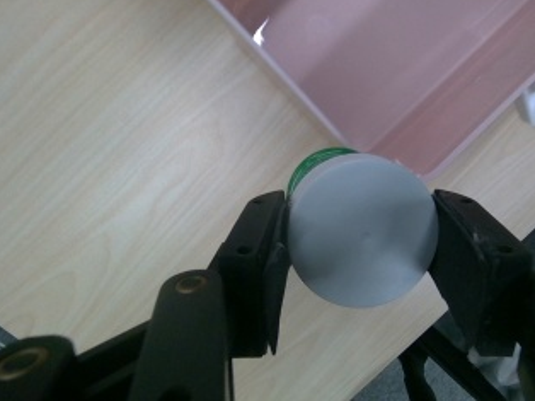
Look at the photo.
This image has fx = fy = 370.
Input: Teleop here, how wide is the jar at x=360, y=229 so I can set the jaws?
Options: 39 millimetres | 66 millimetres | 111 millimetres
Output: 39 millimetres
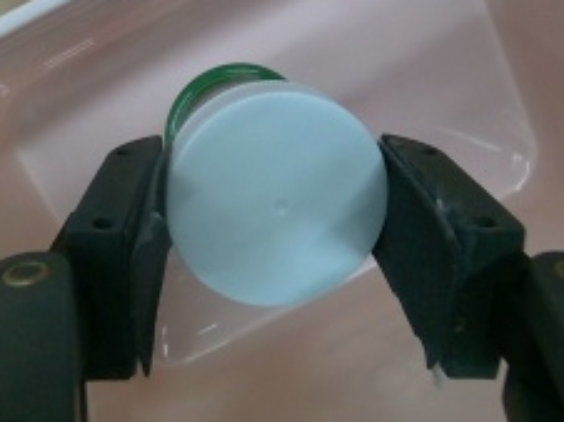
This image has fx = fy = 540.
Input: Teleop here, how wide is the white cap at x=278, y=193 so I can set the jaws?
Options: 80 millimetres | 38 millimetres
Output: 38 millimetres
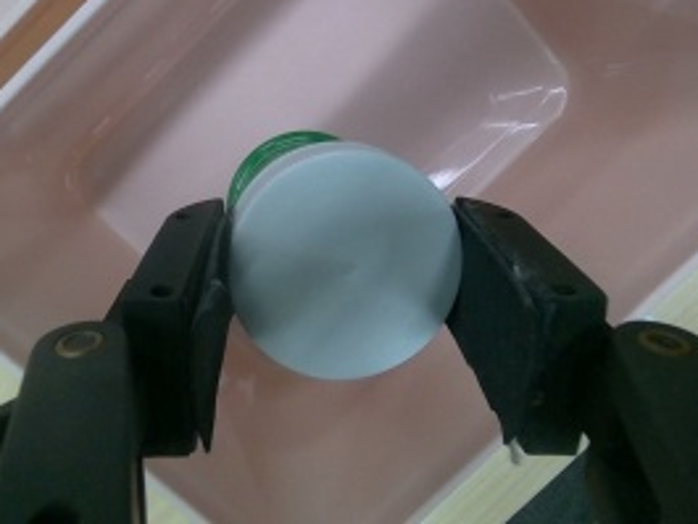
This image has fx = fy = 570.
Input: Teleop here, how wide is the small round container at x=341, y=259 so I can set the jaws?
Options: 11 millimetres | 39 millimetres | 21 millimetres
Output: 39 millimetres
